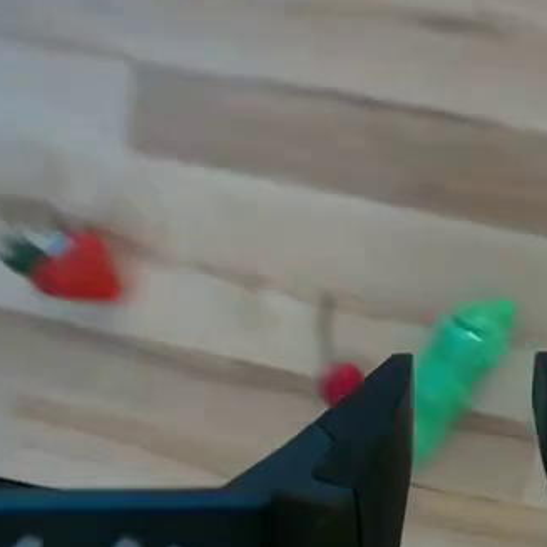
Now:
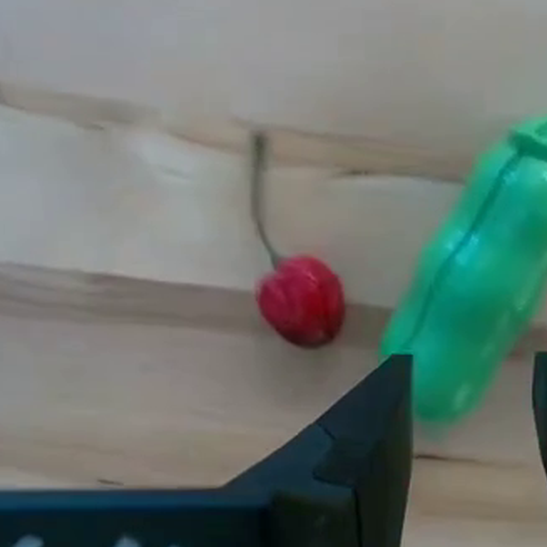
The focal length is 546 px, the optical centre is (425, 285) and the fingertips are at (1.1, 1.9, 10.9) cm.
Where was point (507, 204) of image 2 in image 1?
[451, 349]
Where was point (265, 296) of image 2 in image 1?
[322, 381]
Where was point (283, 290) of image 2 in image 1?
[333, 379]
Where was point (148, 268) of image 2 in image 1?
[265, 359]
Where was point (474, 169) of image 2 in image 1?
[438, 322]
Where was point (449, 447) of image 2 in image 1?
[423, 479]
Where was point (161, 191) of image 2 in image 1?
[276, 321]
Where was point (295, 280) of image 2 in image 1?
[339, 374]
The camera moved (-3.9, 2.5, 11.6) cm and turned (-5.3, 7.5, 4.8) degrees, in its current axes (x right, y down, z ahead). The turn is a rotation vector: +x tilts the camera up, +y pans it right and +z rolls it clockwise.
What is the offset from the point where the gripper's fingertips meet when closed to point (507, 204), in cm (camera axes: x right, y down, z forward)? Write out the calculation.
In image 1: (451, 349)
Lens distortion: small
Without the rotation = (451, 349) rotated by (5.3, -7.5, -4.8) degrees = (383, 299)
Shift in x = 383 - 507 = -124 px
Pixels from centre = 383 - 425 = -42 px
Depth = (focal length · move right - pixels from centre · move ahead) / shift = (546 · (-3.9) - (-42) · 11.6) / (-124) = (-2129.4 - (-487.2)) / (-124) = -1642.2 / (-124) = 13.2 cm
Right of the camera = (x - centre x) · depth / focal length = (507 - 425) · 13.2 / 546 = 2.0 cm
Down from the camera = (y - centre y) · depth / focal length = (204 - 285) · 13.2 / 546 = -2.0 cm
From the fingertips = (right, down, depth) - fingertips = (2.0, -2.0, 13.2) - (1.1, 1.9, 10.9) = (0.9, -3.9, 2.3) cm
Between the fingers? no
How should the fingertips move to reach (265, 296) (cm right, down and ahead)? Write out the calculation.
In image 1: (322, 381)
Lens distortion: small
Without the rotation = (322, 381) rotated by (5.3, -7.5, -4.8) degrees = (254, 343)
Shift in y = 343 - 296 = 47 px
Pixels from centre = 343 - 285 = 58 px
Depth = (focal length · move down - pixels from centre · move ahead) / shift = (546 · 2.5 - 58 · 11.6) / 47 = (1365 - 672.8) / 47 = 692.2 / 47 = 14.7 cm
Right of the camera = (x - centre x) · depth / focal length = (265 - 425) · 14.7 / 546 = -4.3 cm
Down from the camera = (y - centre y) · depth / focal length = (296 - 285) · 14.7 / 546 = 0.3 cm
From the fingertips = (right, down, depth) - fingertips = (-4.3, 0.3, 14.7) - (1.1, 1.9, 10.9) = (-5.4, -1.6, 3.8) cm
Between the fingers? no
